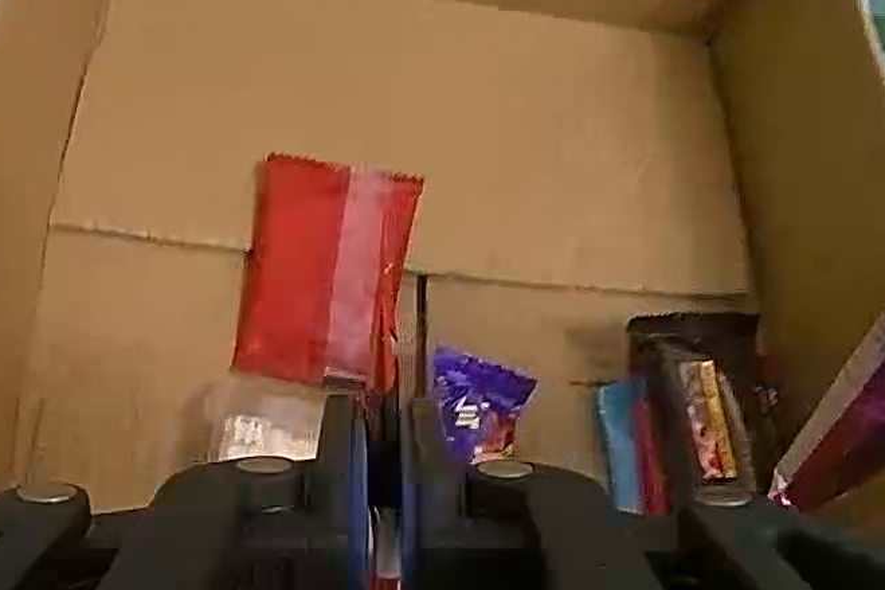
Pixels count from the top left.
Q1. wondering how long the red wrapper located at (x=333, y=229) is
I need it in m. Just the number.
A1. 0.078

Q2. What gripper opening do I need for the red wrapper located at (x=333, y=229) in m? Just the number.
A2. 0.051

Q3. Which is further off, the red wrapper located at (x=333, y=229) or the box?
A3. box

